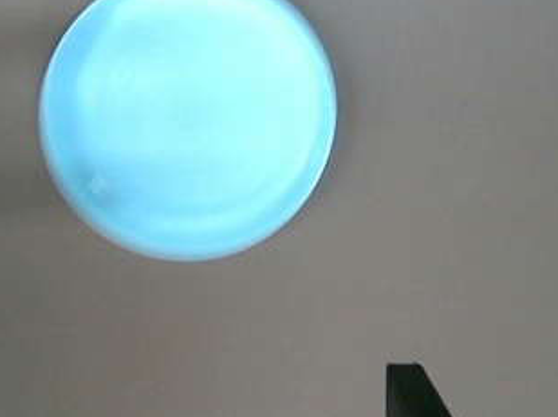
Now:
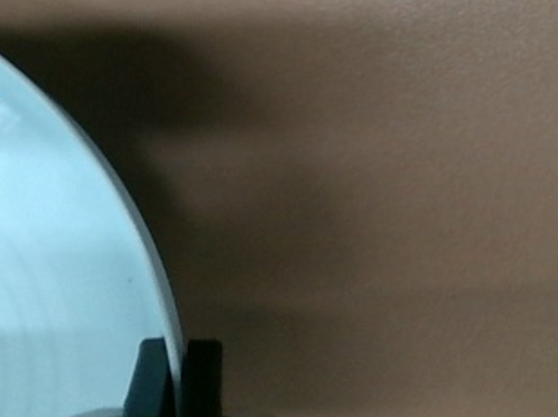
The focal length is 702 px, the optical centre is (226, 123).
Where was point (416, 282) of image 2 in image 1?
[395, 67]
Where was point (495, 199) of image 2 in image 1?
[427, 32]
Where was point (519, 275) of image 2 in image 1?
[436, 63]
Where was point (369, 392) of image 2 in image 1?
[376, 115]
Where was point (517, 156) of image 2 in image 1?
[435, 14]
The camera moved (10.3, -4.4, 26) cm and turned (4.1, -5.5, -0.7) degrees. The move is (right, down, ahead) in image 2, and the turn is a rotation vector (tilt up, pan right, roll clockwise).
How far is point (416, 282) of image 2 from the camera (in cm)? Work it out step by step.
Same point in image 1: (395, 67)
Lens distortion: small
Corrected for the turn = (395, 67) rotated by (-4.1, 5.5, 0.7) degrees = (468, 119)
Parallax in y = 119 − 282 = -163 px
Pixels from centre = 119 − 123 = -4 px
Depth = (focal length × move down − pixels from centre × move ahead) / parallax = (702 × (-4.4) − (-4) × 26) / (-163) = (-3088.8 − (-104)) / (-163) = -2984.8 / (-163) = 18.3 cm
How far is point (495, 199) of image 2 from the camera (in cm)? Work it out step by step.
Same point in image 1: (427, 32)
Lens distortion: small
Corrected for the turn = (427, 32) rotated by (-4.1, 5.5, 0.7) degrees = (501, 84)
Parallax in y = 84 − 199 = -115 px
Pixels from centre = 84 − 123 = -39 px
Depth = (focal length × move down − pixels from centre × move ahead) / parallax = (702 × (-4.4) − (-39) × 26) / (-115) = (-3088.8 − (-1014)) / (-115) = -2074.8 / (-115) = 18.0 cm
